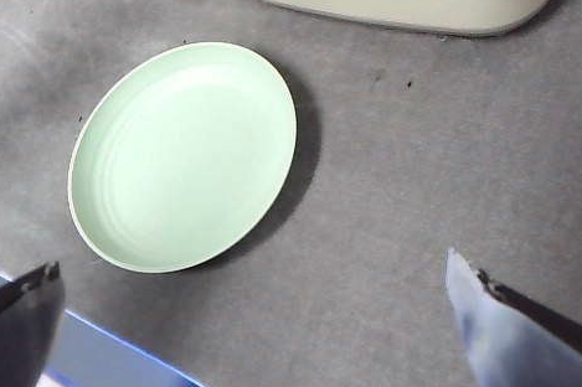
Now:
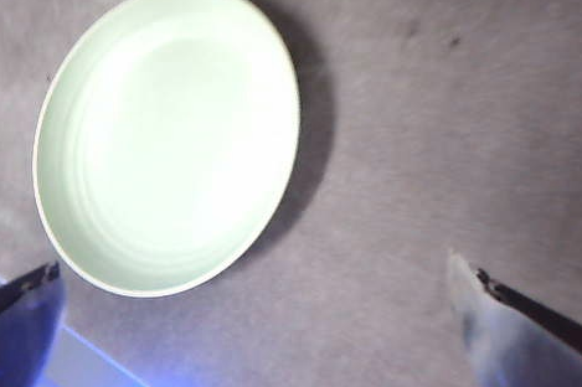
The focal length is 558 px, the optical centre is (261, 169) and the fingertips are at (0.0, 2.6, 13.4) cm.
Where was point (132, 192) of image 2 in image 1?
[152, 199]
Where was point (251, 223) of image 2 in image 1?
[255, 211]
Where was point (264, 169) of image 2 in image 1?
[265, 173]
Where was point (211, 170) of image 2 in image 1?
[221, 178]
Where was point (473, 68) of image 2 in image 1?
[423, 101]
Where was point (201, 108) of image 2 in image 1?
[215, 134]
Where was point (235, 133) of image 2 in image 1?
[242, 150]
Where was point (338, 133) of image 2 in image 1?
[323, 148]
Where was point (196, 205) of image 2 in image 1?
[207, 204]
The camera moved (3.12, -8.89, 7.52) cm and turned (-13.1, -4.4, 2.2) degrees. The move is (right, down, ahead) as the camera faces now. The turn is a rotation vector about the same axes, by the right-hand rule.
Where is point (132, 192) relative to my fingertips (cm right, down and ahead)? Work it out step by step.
Match in image 1: (152, 199)
Lens distortion: small
Corrected for the turn = (152, 199) rotated by (13.1, 4.4, -2.2) degrees = (194, 74)
Shift in y = 74 - 192 = -118 px
Pixels from centre = 74 - 169 = -95 px
Depth = (focal length × move down - pixels from centre × move ahead) / shift = (558 × (-8.89) - (-95) × 7.52) / (-118) = (-4960.62 - (-714.4)) / (-118) = -4246.22 / (-118) = 36.0 cm
Right of the camera = (x - centre x) × depth / focal length = (132 - 261) × 36.0 / 558 = -8.3 cm
Down from the camera = (y - centre y) × depth / focal length = (192 - 169) × 36.0 / 558 = 1.5 cm
Offset = (right, down, depth) - fingertips = (-8.3, 1.5, 36.0) - (0.0, 2.6, 13.4) = (-8.3, -1.1, 22.6) cm
Between the fingers? no
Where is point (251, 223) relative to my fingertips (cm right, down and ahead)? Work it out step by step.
Match in image 1: (255, 211)
Lens distortion: small
Corrected for the turn = (255, 211) rotated by (13.1, 4.4, -2.2) degrees = (297, 82)
Shift in y = 82 - 223 = -141 px
Pixels from centre = 82 - 169 = -87 px
Depth = (focal length × move down - pixels from centre × move ahead) / shift = (558 × (-8.89) - (-87) × 7.52) / (-141) = (-4960.62 - (-654.24)) / (-141) = -4306.38 / (-141) = 30.5 cm
Right of the camera = (x - centre x) × depth / focal length = (251 - 261) × 30.5 / 558 = -0.5 cm
Down from the camera = (y - centre y) × depth / focal length = (223 - 169) × 30.5 / 558 = 3.0 cm
Offset = (right, down, depth) - fingertips = (-0.5, 3.0, 30.5) - (0.0, 2.6, 13.4) = (-0.5, 0.4, 17.1) cm
Between the fingers? no
